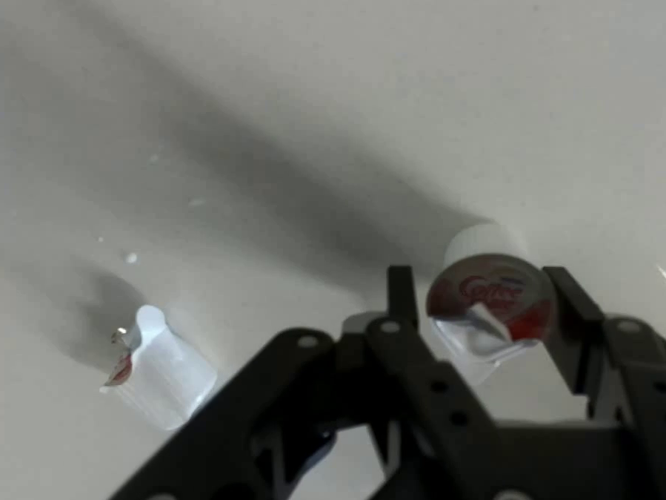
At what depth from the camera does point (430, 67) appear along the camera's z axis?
15.0cm

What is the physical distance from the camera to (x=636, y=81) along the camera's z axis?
0.467 ft

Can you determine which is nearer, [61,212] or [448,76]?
[448,76]

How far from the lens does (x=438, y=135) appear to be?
15.8cm

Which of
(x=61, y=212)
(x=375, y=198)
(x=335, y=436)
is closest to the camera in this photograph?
(x=335, y=436)

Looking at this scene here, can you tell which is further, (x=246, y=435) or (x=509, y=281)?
(x=509, y=281)

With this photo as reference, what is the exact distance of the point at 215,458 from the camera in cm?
8.7

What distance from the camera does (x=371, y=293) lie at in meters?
0.19

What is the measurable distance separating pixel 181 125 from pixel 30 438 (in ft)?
0.55

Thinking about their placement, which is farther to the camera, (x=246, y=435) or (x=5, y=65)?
(x=5, y=65)

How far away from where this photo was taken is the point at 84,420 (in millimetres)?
237

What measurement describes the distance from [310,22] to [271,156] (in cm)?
4.1

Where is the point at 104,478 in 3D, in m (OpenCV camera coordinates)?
(-0.102, 0.103, 0.253)

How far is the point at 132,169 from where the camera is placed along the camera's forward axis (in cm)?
17.9

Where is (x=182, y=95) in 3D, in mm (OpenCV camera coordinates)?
(-44, -46, 165)

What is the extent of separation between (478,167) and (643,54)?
0.05 m

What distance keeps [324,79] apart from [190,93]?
0.04 m

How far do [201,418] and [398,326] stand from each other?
4.8 centimetres

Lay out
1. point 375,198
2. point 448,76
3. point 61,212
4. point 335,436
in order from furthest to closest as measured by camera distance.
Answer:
point 61,212 → point 375,198 → point 448,76 → point 335,436

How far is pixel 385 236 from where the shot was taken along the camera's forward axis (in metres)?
0.18

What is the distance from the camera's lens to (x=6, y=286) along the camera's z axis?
20.9 centimetres

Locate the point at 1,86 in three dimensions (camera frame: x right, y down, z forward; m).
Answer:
(-0.100, -0.049, 0.173)

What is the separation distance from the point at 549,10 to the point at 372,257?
89 mm
